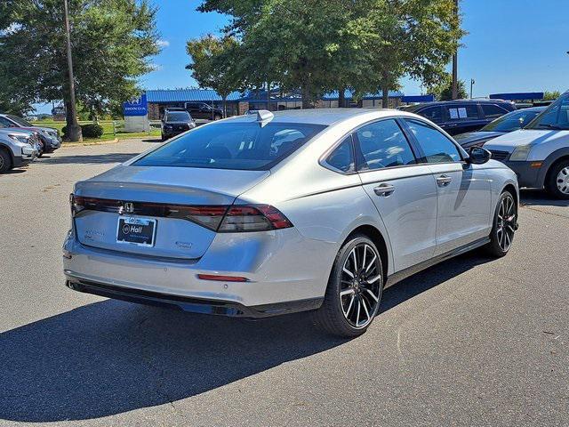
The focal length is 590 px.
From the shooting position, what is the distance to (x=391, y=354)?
4152 mm

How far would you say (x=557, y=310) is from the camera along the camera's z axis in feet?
16.5

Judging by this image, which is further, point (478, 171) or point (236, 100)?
point (236, 100)

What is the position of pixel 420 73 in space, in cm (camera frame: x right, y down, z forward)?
(730, -754, 3189)

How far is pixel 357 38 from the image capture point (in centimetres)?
2080

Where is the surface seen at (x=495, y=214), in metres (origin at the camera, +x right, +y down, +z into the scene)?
(2.29, 0.01, 6.42)

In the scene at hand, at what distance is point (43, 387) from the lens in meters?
3.68

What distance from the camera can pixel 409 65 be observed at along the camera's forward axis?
31234 millimetres

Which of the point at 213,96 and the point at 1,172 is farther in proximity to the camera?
the point at 213,96

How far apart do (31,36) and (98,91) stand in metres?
4.39

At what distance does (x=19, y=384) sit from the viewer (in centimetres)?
372

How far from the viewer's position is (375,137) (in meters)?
4.98

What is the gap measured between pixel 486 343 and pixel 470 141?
8.68 meters

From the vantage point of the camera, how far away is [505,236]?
677 centimetres

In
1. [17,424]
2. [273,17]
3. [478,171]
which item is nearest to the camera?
[17,424]

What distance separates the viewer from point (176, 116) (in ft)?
110

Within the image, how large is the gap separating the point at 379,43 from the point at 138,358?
21.8m

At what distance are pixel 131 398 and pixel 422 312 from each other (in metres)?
2.56

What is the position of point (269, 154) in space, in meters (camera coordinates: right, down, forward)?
(-0.11, -0.44, 4.41)

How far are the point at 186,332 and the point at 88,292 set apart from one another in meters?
0.83

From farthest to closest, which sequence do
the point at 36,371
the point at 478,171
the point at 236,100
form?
1. the point at 236,100
2. the point at 478,171
3. the point at 36,371

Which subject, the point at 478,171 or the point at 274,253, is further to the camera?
the point at 478,171

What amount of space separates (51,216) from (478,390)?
26.2 feet
